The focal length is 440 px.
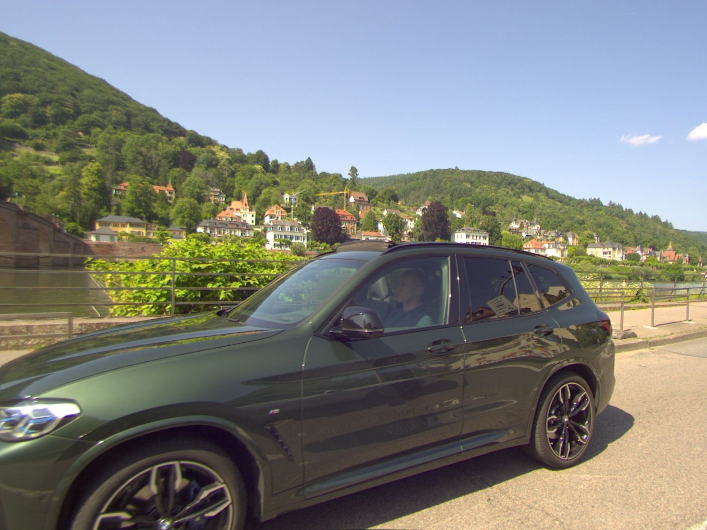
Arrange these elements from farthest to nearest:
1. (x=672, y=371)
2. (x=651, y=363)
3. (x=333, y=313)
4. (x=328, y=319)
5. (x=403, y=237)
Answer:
(x=651, y=363)
(x=672, y=371)
(x=403, y=237)
(x=333, y=313)
(x=328, y=319)

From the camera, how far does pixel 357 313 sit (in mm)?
2429

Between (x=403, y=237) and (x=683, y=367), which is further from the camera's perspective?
(x=683, y=367)

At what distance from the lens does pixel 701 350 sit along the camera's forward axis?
305 inches

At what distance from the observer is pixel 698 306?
13235 millimetres

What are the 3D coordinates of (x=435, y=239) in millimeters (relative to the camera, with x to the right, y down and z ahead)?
(657, -197, 3469)

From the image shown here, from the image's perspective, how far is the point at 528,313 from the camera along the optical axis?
3.19m

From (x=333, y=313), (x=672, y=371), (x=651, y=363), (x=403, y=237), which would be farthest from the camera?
(x=651, y=363)

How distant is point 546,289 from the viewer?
3.45 meters

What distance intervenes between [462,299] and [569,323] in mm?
1106

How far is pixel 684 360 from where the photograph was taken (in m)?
6.80

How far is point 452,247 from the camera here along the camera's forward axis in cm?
311

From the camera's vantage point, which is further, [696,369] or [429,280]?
[696,369]

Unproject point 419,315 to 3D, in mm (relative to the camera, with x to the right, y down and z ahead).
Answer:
(490, 359, 3203)

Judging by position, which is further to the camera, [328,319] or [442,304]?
[442,304]

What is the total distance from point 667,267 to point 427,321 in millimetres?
18036

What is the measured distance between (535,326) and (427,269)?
0.93 m

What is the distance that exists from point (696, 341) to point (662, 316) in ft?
9.40

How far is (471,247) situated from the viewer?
3.17m

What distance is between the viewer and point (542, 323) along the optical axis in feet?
10.6

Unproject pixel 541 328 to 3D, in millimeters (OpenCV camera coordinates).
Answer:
(1440, 462, 3245)

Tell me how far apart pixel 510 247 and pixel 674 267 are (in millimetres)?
18104

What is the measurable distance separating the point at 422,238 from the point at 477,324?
2.67ft
